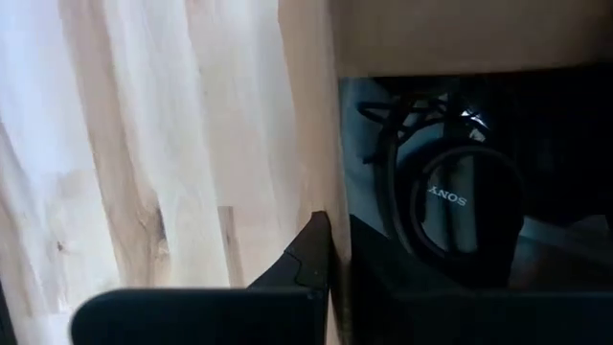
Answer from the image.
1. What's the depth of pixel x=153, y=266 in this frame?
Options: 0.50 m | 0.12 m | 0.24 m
0.24 m
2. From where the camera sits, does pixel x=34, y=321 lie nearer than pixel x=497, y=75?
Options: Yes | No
No
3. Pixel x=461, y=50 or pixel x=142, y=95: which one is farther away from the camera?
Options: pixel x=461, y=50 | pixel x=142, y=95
pixel x=142, y=95
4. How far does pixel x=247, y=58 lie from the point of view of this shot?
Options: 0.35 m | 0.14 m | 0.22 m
0.22 m
